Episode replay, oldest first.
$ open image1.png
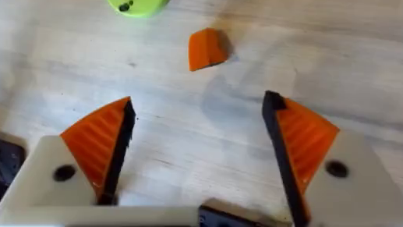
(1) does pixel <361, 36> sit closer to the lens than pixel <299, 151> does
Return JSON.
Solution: {"value": false}
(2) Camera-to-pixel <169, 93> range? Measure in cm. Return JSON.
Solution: {"value_cm": 37.2}
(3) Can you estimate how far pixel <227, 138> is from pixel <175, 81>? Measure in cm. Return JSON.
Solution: {"value_cm": 9.8}
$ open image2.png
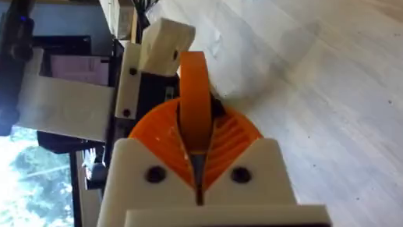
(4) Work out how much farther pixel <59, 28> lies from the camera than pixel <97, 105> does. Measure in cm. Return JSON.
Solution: {"value_cm": 296.6}
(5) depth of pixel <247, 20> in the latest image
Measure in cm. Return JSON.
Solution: {"value_cm": 41.4}
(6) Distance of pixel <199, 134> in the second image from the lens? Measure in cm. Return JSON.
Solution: {"value_cm": 16.8}
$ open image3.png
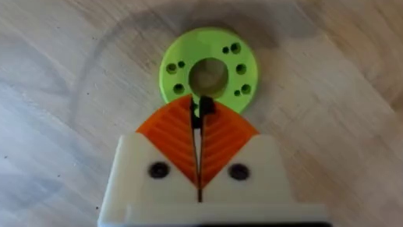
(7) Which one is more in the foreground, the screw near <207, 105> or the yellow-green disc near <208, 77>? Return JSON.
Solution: {"value": "screw"}
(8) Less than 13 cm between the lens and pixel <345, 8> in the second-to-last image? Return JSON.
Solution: {"value": false}
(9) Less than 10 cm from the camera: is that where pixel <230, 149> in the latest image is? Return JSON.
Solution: {"value": false}
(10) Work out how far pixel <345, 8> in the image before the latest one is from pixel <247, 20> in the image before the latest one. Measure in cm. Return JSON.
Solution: {"value_cm": 16.1}
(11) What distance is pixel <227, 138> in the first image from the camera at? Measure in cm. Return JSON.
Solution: {"value_cm": 35.9}
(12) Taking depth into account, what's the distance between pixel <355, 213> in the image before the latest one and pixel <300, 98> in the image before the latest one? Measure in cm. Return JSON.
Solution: {"value_cm": 12.8}
